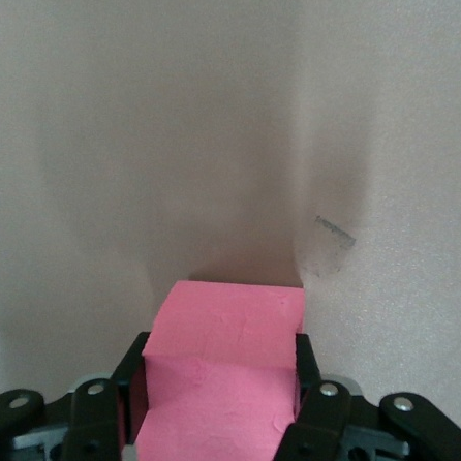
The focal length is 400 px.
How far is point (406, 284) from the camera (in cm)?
17.4
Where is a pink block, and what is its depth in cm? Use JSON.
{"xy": [220, 347], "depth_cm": 13.6}
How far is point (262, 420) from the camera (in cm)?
13.1
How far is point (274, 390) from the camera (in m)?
0.13
